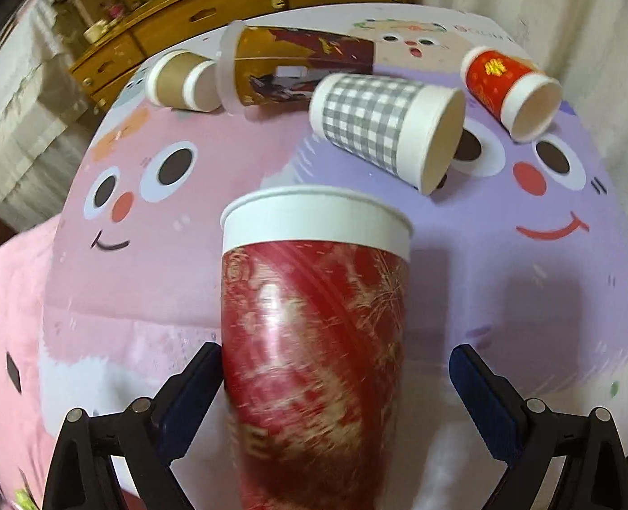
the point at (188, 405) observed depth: 7.6cm.
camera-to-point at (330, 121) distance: 19.4cm.
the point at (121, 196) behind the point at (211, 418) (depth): 8.4cm.
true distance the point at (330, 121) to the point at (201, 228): 13.7cm.
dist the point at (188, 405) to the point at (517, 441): 10.4cm.
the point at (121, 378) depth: 18.6cm.
